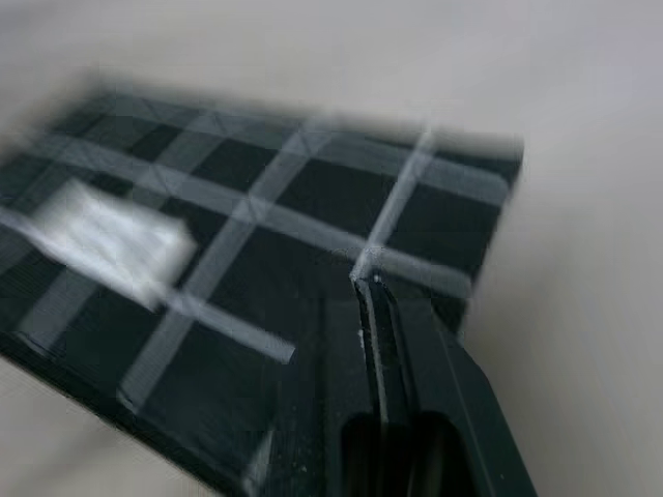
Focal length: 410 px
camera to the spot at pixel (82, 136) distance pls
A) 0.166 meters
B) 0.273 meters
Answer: A
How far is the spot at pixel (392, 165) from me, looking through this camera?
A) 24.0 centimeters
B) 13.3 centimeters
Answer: B
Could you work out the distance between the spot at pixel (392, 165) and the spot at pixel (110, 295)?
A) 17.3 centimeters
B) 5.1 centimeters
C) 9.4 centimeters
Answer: C
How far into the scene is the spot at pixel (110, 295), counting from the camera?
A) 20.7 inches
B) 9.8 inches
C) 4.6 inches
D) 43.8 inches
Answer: C
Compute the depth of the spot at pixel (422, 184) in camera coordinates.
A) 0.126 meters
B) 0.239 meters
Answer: A
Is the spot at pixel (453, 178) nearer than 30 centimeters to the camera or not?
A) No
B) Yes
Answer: B
